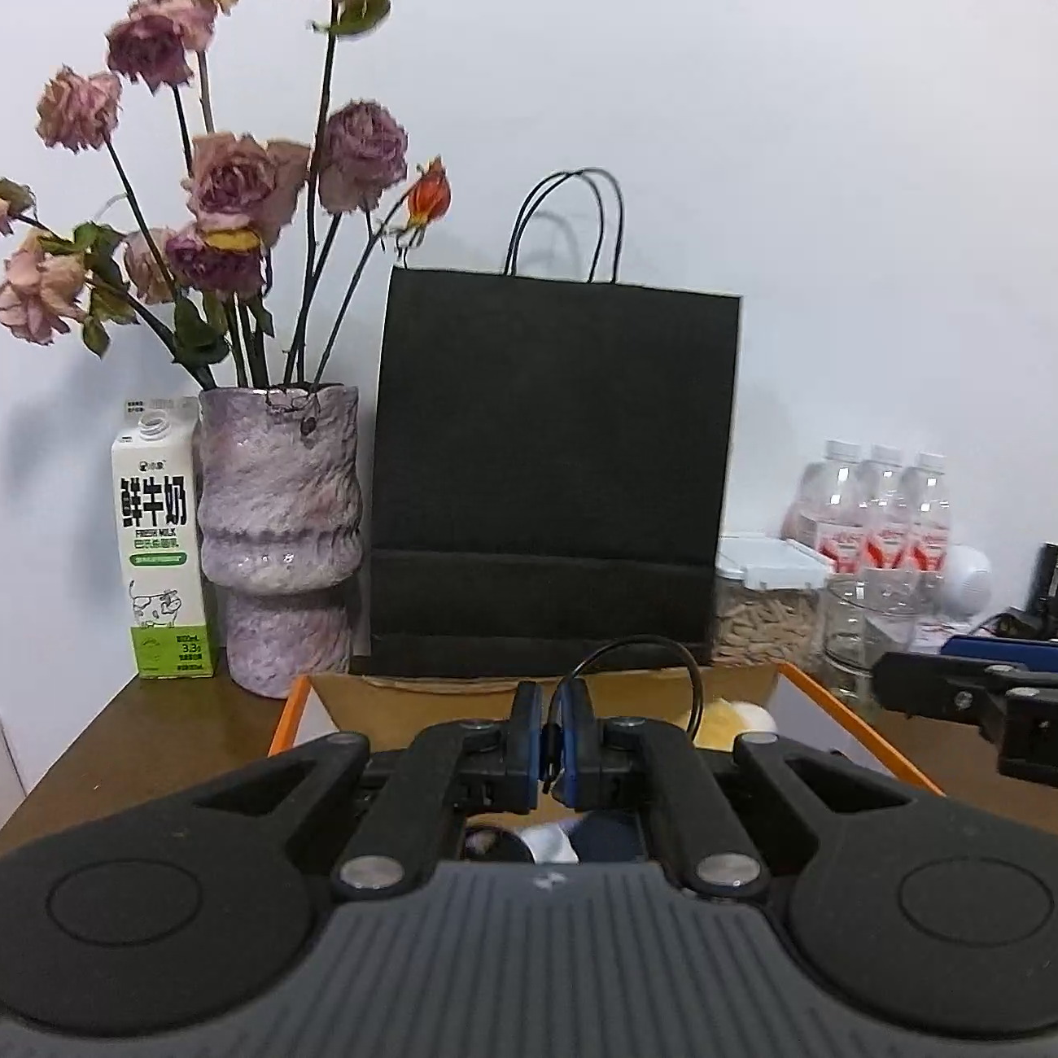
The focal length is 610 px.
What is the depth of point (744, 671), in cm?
41.1
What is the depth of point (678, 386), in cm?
41.8
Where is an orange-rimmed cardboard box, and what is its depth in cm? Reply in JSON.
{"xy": [289, 717], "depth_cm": 29.6}
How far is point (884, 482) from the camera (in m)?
0.559
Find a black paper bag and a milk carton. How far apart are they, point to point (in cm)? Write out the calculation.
Black paper bag: pixel (557, 473), depth ~ 43.3 cm
Milk carton: pixel (159, 546), depth ~ 41.9 cm
Difference across the image ~ 32.7 cm
Depth difference = 43.3 - 41.9 = 1.4 cm
Distance = sqrt(difference across the image**2 + depth difference**2) = sqrt(32.7**2 + 1.4**2) = 32.7 cm
